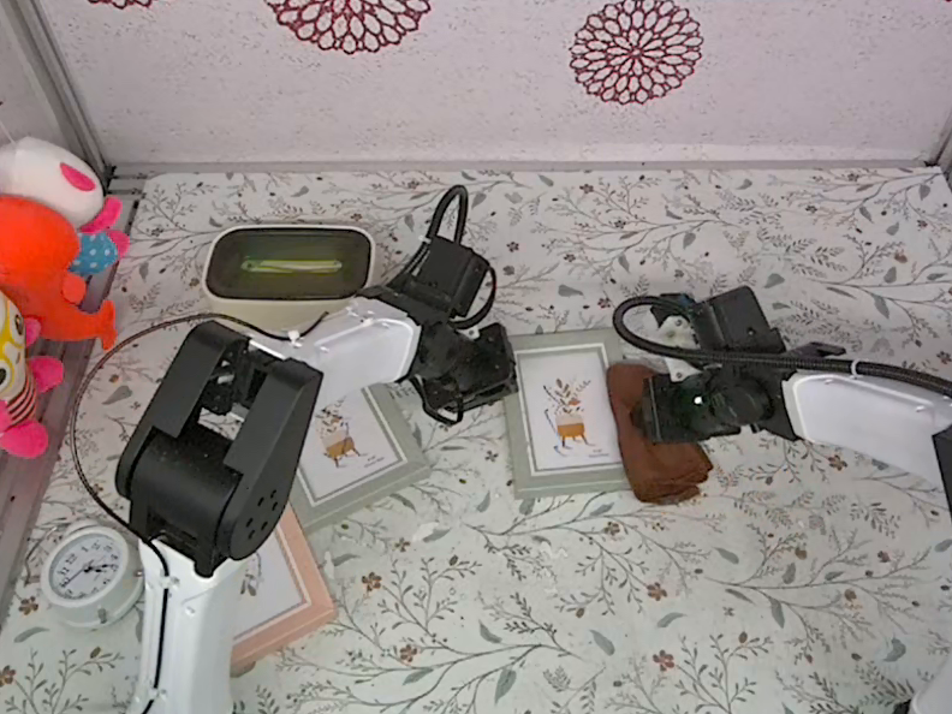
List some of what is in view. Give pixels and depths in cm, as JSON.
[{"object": "pink picture frame", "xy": [284, 596], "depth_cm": 86.2}]
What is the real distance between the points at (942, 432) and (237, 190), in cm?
94.0
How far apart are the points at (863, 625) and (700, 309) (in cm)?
35.3
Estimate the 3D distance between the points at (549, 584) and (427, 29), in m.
0.663
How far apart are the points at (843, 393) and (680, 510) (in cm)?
33.5
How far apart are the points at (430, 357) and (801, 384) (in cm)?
30.3
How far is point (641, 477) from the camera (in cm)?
90.8
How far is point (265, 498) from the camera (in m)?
0.554
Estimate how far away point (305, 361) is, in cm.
58.5
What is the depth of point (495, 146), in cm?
127.0
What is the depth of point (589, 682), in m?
0.821
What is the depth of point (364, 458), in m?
0.952
